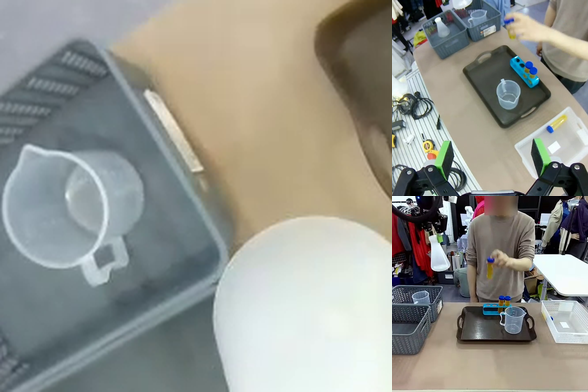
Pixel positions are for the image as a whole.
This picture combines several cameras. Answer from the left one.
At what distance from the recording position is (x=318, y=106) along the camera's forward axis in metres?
0.580

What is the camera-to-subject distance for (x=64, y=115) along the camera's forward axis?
2.055 ft

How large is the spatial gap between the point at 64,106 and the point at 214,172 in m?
0.163

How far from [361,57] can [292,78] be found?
0.217 feet

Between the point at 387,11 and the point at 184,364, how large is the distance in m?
0.393

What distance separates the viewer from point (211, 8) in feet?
1.942

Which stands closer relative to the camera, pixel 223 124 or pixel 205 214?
pixel 205 214

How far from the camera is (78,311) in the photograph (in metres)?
0.646

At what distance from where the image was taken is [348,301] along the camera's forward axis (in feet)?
0.656

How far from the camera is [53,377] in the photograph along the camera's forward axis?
0.527m

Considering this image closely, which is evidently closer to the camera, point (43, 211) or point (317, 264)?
point (317, 264)

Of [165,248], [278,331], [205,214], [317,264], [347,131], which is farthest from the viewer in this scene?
[165,248]

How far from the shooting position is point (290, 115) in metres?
0.586

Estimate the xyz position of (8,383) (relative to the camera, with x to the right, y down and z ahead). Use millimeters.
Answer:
(-195, 187, 618)

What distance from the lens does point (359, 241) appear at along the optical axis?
0.225 meters

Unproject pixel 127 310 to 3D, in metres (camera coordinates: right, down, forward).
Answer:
(-0.069, 0.112, 0.632)

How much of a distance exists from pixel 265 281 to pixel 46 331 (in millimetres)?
491
